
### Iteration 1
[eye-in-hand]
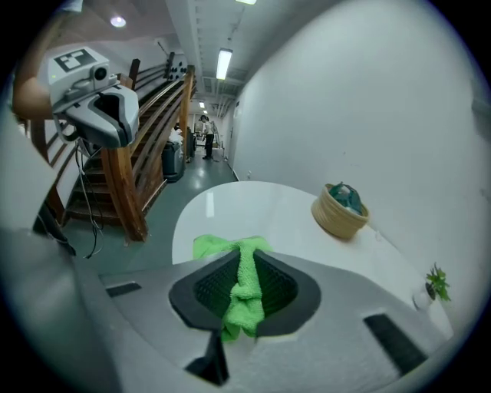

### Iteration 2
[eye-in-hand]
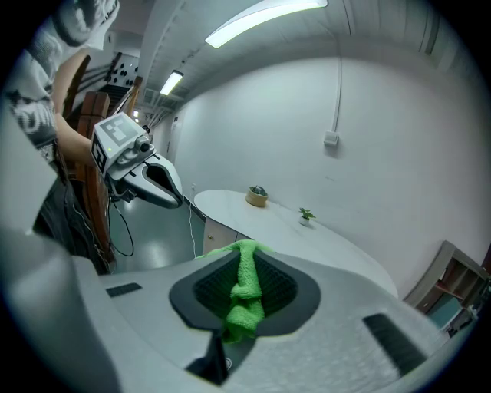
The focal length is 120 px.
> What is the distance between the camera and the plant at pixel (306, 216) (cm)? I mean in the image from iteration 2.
64.0 centimetres.
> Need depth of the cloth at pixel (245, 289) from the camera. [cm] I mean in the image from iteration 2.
7.9 centimetres.
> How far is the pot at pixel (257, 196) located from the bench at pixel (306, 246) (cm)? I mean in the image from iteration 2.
40.7 centimetres.
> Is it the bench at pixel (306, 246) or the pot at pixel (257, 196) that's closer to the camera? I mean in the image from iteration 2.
The bench.
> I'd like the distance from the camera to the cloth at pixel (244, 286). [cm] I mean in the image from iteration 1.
8.3 centimetres.
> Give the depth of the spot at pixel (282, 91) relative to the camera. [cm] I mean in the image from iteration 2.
84.5 centimetres.
